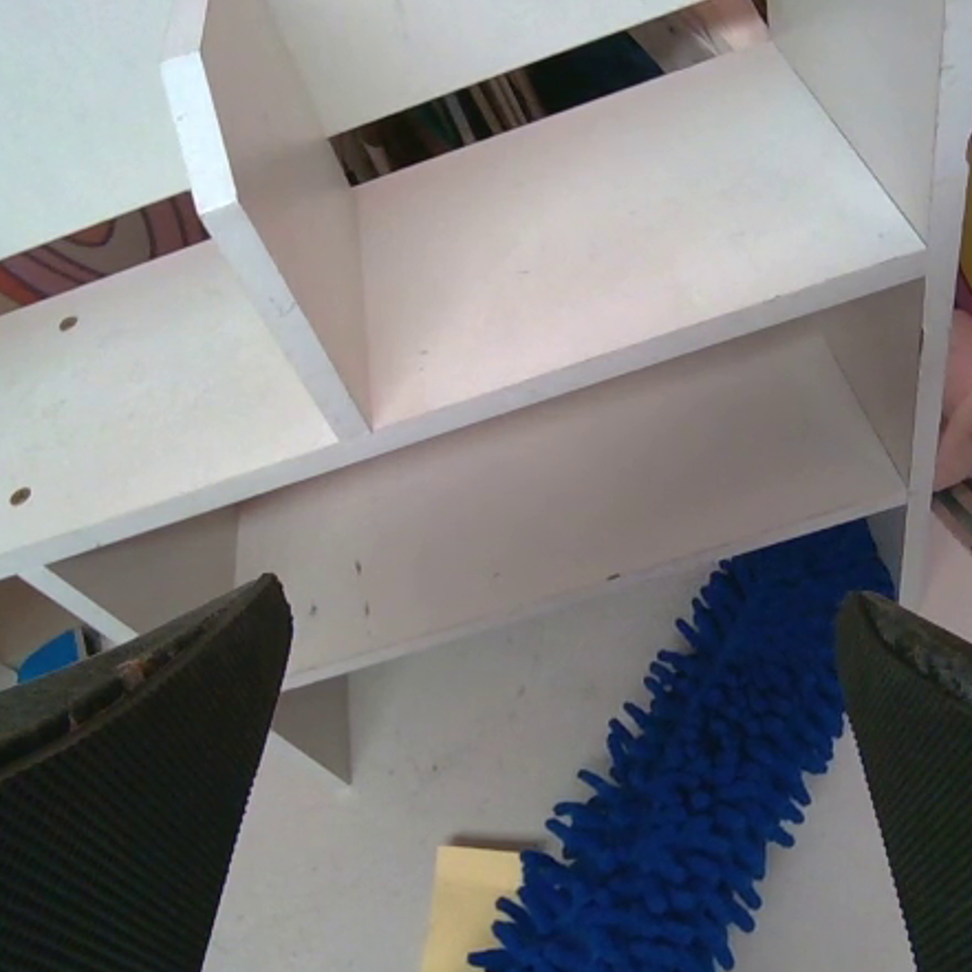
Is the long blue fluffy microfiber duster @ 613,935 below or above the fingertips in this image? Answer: In the image, the long blue fluffy microfiber duster @ 613,935 is below the fingertips.
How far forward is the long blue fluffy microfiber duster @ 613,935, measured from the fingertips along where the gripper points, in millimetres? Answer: It's 8 millimetres.
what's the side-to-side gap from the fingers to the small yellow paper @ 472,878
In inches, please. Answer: From here, 1.9 inches to the left.
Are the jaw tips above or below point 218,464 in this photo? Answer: The jaw tips appear below point 218,464 in the photo.
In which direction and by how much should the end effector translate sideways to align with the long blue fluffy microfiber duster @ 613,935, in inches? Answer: About 0.7 inches to the right, I think.
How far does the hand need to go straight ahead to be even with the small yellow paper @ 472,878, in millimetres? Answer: 51 millimetres ahead.
